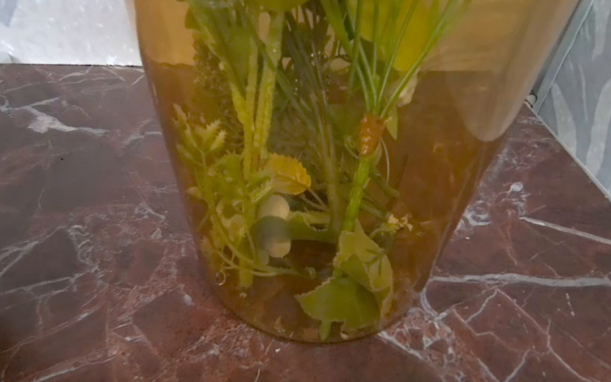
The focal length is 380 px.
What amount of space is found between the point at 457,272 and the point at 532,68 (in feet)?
0.46

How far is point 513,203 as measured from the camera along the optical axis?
0.28 metres

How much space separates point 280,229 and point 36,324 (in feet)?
0.48

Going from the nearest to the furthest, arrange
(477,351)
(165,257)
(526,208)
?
(477,351) → (165,257) → (526,208)

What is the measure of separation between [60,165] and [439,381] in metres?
0.28

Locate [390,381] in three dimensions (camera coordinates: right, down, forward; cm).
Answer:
(4.1, 8.6, 18.0)

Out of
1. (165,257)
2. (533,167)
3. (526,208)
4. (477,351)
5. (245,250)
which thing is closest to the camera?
(245,250)

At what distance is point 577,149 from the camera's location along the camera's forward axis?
411 millimetres

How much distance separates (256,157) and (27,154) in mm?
253

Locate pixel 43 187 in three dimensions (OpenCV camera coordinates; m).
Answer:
(-0.181, -0.001, 0.262)

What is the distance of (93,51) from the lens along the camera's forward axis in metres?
0.43

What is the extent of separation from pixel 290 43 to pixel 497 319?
0.608 ft

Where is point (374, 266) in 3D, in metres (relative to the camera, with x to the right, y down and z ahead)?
(0.028, 0.030, 0.157)

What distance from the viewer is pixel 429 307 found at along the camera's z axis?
8.31 inches

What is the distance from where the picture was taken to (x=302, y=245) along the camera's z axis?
0.486 ft

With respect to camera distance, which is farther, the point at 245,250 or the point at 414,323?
the point at 414,323

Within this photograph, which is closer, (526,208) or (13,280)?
(13,280)

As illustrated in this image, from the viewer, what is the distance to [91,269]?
217 millimetres

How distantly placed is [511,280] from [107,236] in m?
0.25

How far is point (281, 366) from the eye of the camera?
0.18 m

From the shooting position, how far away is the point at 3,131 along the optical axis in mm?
305

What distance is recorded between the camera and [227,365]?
7.09 inches

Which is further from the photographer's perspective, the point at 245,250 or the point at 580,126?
the point at 580,126
